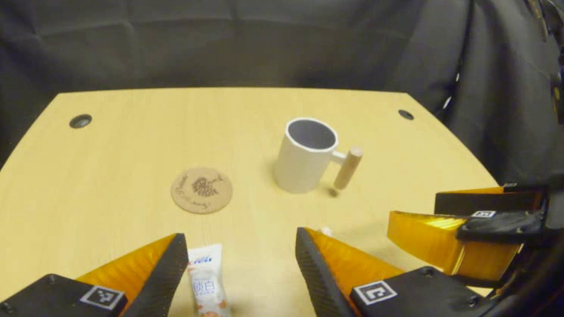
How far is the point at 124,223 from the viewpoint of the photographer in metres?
0.267

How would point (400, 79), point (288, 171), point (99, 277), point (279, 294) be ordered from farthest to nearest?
1. point (400, 79)
2. point (288, 171)
3. point (279, 294)
4. point (99, 277)

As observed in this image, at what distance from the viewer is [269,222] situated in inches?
13.10

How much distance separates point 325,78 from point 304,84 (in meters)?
0.078

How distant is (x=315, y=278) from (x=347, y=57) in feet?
2.564

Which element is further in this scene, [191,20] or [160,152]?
[191,20]

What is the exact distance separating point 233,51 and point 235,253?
2.068 feet

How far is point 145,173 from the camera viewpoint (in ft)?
1.106

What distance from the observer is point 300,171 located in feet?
1.115

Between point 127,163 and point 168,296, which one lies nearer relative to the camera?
point 168,296

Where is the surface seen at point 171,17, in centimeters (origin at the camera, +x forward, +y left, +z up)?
(50.9, 29.0, 43.8)

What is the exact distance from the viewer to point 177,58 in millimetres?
617

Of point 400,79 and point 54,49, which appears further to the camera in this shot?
point 400,79

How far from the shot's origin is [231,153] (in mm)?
417

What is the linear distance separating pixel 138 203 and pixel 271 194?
0.197 m

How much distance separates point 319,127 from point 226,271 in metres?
0.262

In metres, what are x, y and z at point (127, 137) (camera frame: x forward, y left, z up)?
(0.380, 0.283, 0.037)

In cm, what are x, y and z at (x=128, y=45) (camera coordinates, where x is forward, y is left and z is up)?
(52.7, 43.8, 36.7)

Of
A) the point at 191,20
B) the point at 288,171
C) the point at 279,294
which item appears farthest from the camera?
the point at 191,20

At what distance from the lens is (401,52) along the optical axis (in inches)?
26.33

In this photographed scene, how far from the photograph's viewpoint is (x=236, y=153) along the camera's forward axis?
0.420 m

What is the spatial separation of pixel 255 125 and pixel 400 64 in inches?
23.10

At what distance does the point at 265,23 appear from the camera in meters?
0.604
